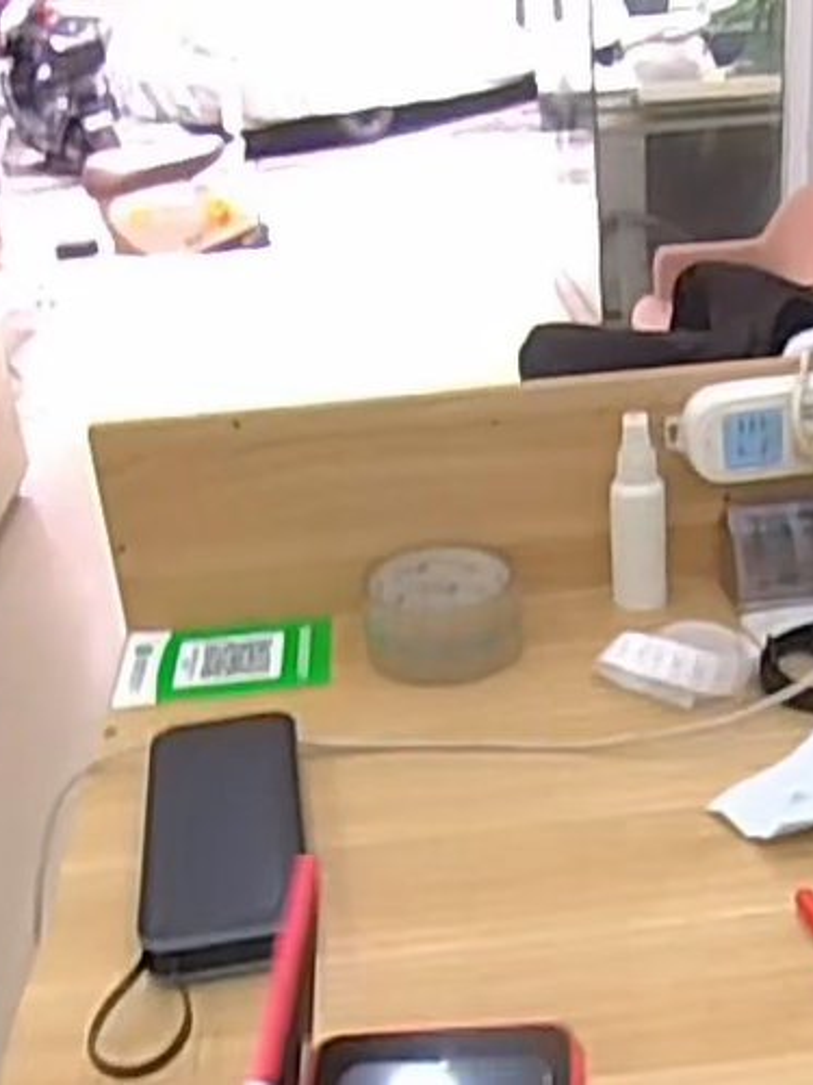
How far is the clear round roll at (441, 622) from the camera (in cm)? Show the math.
Edge pixels: (363, 614), (520, 614)
True size ≈ 9.0 cm
Size in pixels = 520 - 363 = 157 px
Focal length ≈ 1390 px
Depth = focal length · true size / size in pixels = 1390 · 9.0 / 157 = 79.7 cm
